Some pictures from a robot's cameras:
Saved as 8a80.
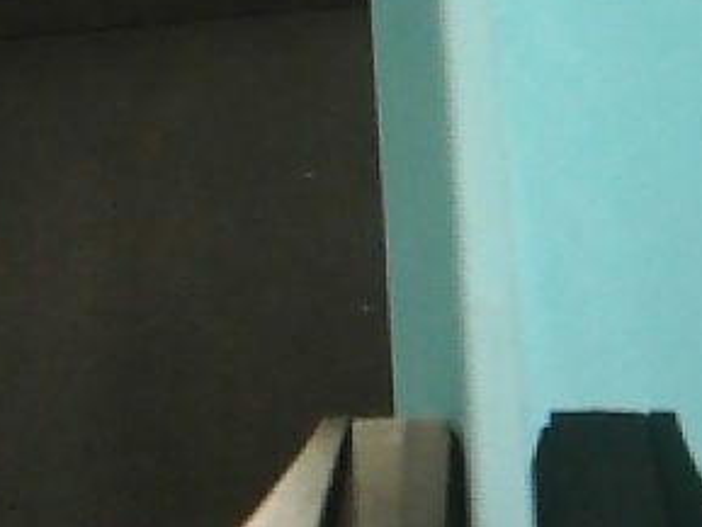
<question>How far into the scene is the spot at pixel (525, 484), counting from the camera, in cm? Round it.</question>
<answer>About 10 cm from the camera.</answer>
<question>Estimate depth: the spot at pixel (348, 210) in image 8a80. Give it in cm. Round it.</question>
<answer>Somewhere near 75 cm.</answer>
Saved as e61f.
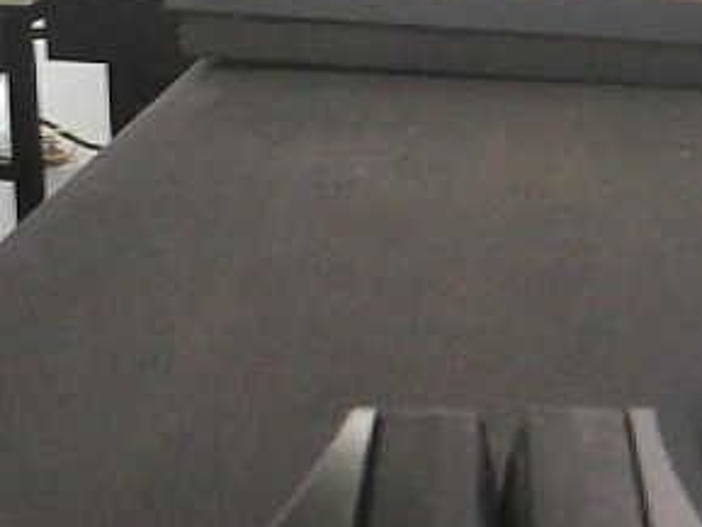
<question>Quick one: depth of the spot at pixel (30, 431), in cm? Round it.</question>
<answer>That's 52 cm.</answer>
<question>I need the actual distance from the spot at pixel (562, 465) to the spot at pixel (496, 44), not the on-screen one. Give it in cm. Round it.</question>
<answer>Looks like 89 cm.</answer>
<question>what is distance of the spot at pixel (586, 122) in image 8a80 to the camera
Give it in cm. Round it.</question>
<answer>It's about 21 cm away.</answer>
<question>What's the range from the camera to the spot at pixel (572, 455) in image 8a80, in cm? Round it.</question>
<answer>10 cm.</answer>
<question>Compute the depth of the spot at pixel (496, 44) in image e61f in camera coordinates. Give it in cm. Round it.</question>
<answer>The depth is 97 cm.</answer>
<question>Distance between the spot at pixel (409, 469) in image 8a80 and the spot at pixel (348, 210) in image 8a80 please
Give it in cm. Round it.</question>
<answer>Close to 64 cm.</answer>
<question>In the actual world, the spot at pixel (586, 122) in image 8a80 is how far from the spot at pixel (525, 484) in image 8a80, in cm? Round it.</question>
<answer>approx 12 cm</answer>
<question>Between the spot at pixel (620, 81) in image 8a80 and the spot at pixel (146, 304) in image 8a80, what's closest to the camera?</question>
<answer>That's the spot at pixel (620, 81) in image 8a80.</answer>
